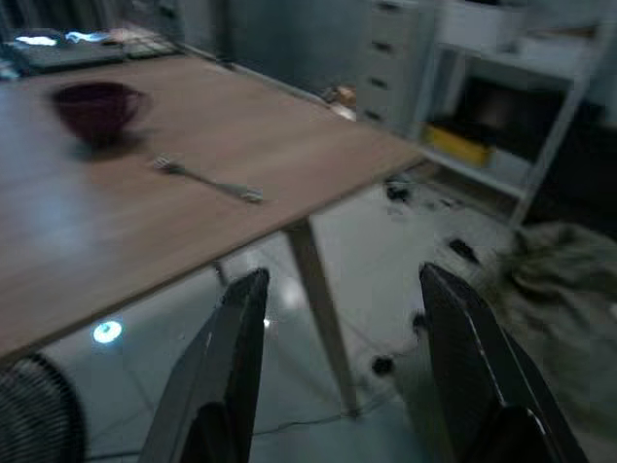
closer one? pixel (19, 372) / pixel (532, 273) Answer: pixel (19, 372)
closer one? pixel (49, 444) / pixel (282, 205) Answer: pixel (282, 205)
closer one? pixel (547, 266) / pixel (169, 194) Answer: pixel (169, 194)
